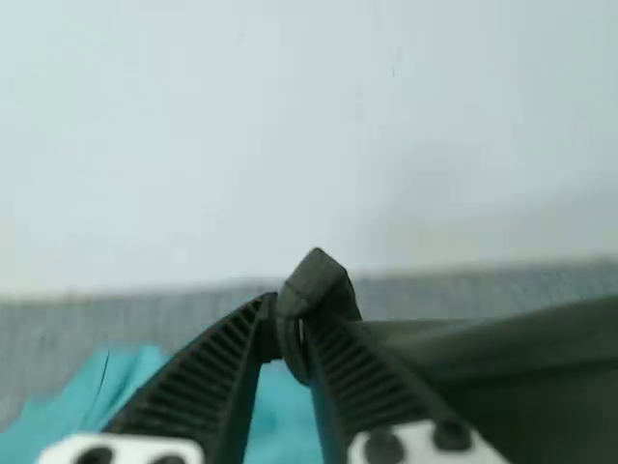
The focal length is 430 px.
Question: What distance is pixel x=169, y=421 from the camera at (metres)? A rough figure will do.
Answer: 0.08 metres

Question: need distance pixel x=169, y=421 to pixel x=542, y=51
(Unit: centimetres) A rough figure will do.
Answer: 32 centimetres

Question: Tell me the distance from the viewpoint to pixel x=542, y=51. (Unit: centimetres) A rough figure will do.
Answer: 30 centimetres

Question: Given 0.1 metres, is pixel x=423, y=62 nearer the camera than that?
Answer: No

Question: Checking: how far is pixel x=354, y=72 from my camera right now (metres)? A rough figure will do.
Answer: 0.31 metres

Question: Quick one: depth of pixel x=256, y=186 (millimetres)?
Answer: 364 millimetres

